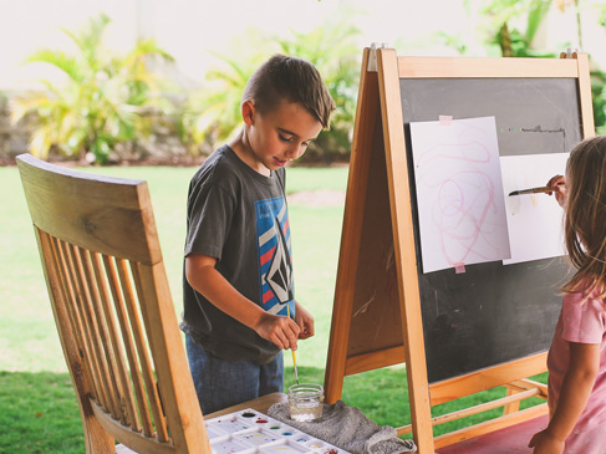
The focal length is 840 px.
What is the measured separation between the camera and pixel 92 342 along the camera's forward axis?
1504 millimetres

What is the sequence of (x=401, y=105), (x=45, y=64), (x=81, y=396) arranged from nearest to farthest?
(x=81, y=396) → (x=401, y=105) → (x=45, y=64)

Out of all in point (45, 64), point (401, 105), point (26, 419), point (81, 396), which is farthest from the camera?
point (45, 64)

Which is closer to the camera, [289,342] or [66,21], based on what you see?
[289,342]

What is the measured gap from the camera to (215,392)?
87.5 inches

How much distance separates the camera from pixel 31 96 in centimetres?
1199

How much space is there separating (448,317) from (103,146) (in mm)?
10246

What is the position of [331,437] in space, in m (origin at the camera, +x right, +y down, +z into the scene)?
(0.06, 0.45, 1.79)

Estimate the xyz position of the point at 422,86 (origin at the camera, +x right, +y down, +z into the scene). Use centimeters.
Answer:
(30, -35, 211)

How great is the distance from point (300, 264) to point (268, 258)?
479cm

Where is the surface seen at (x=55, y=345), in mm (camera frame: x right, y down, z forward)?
(-1510, 723, 5251)

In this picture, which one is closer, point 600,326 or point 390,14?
point 600,326

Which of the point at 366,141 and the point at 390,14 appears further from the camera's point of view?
the point at 390,14

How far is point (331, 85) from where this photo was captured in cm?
1228

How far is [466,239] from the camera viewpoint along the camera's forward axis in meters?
2.17

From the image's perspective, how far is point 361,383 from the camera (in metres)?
4.58

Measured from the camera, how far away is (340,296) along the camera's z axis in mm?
2082

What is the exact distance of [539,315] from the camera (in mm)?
2397

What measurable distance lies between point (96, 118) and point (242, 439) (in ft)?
35.1

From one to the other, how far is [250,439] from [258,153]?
2.37 feet

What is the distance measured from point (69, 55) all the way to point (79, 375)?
1123 cm

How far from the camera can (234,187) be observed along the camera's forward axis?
6.75 feet

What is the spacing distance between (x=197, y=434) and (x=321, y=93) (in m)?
0.98
